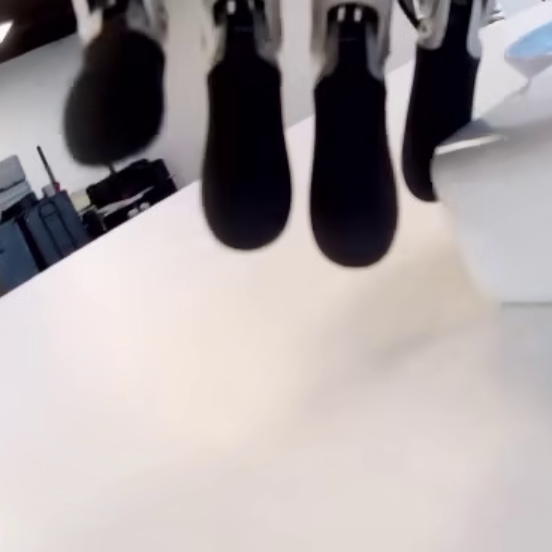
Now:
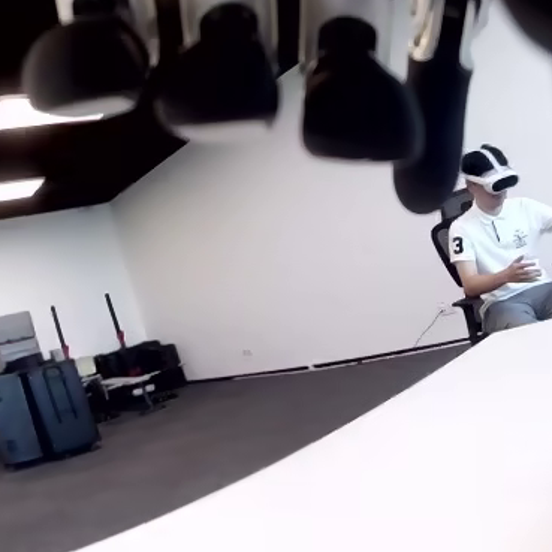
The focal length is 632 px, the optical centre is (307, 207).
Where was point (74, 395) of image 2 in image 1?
[71, 228]
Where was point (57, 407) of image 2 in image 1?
[57, 244]
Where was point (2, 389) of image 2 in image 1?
[2, 240]
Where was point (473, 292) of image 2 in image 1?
hidden
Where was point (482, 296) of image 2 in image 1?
hidden
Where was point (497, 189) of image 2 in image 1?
out of view
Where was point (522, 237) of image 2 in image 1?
out of view
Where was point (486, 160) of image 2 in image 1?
out of view
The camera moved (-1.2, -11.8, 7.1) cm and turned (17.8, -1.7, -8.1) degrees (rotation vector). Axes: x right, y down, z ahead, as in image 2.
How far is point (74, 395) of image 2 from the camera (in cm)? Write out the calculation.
In image 1: (71, 228)
Lens distortion: too large to triangulate
Depth ≈ 435.4 cm
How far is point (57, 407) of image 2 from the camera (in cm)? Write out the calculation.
In image 1: (57, 244)
Lens distortion: too large to triangulate
Depth ≈ 423.3 cm
